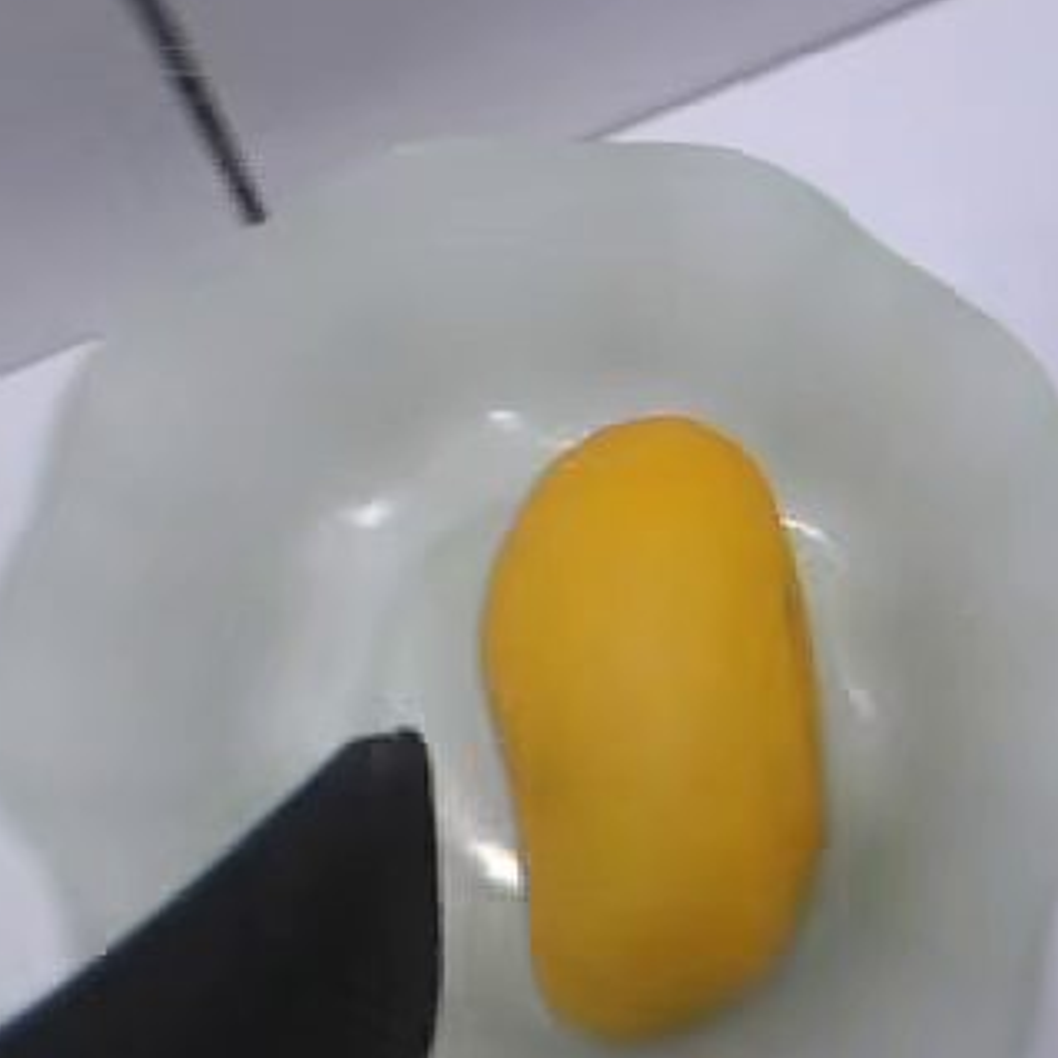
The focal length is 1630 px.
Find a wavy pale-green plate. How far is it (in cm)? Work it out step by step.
Location: (177, 509)
Edges: (129, 317), (1037, 1034)
Size in the image = sqrt((1037 - 129)^2 + (1034 - 317)^2) = 1157 px
Physical size: about 22.0 cm
Distance = focal length * physical size / size in the image = 1630 * 22.0 / 1157 = 31.0 cm
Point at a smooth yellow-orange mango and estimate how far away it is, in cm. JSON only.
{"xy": [651, 721], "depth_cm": 30.3}
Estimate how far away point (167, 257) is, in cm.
37.0
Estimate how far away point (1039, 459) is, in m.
0.323
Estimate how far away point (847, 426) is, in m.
0.354
